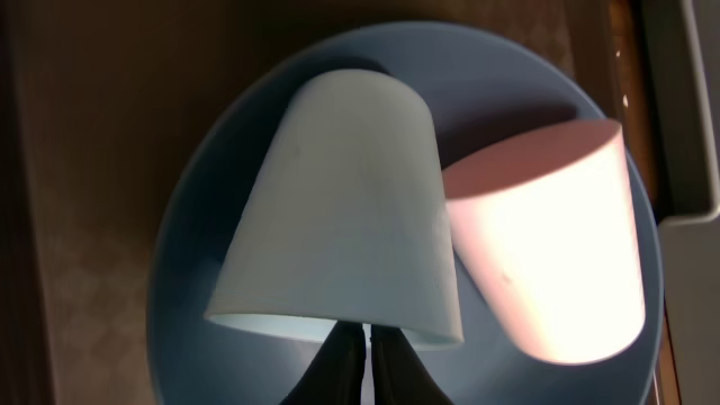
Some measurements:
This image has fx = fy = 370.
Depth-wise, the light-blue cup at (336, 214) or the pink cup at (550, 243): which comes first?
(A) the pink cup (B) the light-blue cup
B
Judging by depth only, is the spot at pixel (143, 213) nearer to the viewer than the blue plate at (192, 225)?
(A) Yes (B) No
B
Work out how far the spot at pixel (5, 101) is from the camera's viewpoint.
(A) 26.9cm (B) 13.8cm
B
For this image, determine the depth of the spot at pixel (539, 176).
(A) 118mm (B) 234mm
A
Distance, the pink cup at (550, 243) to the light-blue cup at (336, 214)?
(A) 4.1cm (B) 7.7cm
B
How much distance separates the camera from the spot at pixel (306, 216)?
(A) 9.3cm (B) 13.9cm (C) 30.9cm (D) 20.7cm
A
